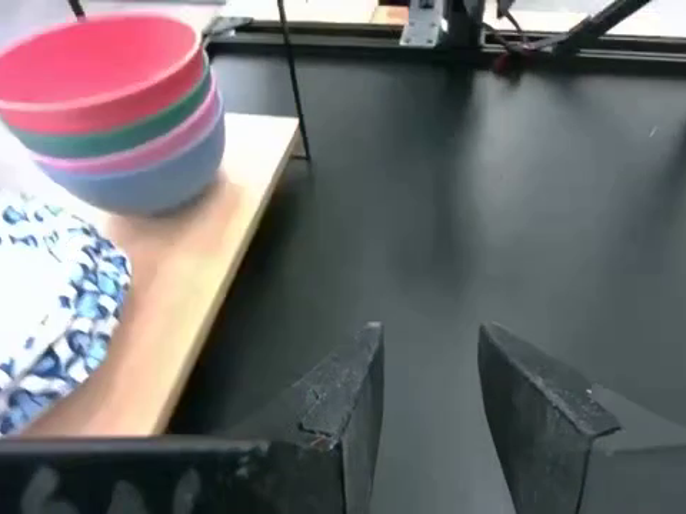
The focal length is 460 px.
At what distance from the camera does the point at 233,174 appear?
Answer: around 44.0 centimeters
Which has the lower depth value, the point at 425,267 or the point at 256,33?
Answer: the point at 425,267
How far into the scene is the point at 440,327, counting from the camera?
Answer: around 36.2 centimeters
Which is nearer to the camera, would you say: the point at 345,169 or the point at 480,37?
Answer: the point at 345,169
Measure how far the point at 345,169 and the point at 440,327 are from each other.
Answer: around 21.7 centimeters
